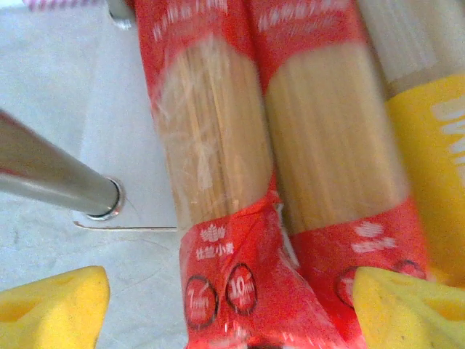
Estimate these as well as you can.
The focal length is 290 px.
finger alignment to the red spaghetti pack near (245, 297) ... 0.7 cm right, then 2.9 cm down.
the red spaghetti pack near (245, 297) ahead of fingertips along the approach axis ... 1.9 cm.
